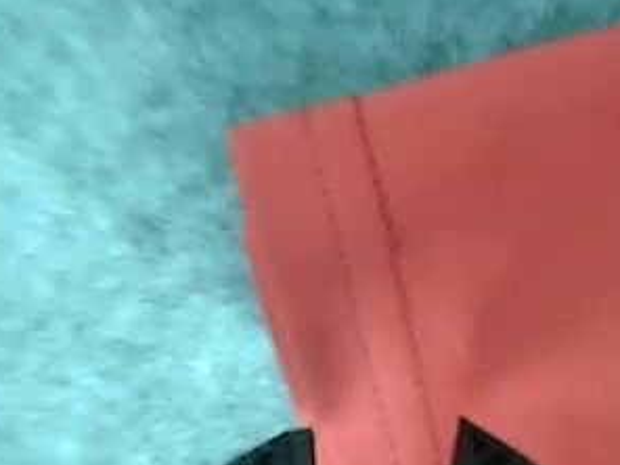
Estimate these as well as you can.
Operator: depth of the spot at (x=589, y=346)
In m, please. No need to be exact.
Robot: 0.12 m
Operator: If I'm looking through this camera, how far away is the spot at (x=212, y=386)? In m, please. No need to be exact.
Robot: 0.14 m
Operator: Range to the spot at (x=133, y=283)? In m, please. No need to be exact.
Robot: 0.13 m
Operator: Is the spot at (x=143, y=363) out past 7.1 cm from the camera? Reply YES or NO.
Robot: YES
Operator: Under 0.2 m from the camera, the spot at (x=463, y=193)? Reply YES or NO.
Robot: YES
